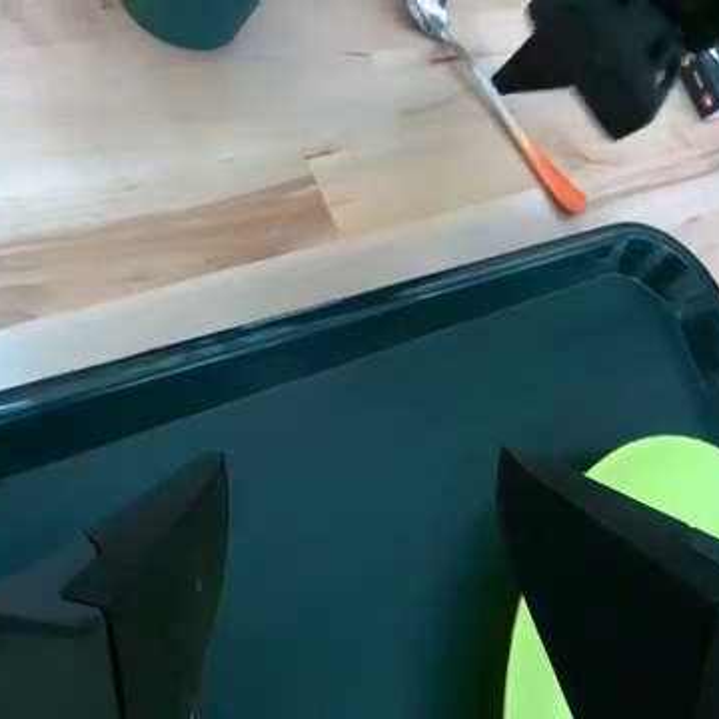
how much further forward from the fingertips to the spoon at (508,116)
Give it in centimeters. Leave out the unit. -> 27.4
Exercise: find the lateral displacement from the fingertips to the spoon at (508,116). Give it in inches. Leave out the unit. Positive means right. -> 3.9
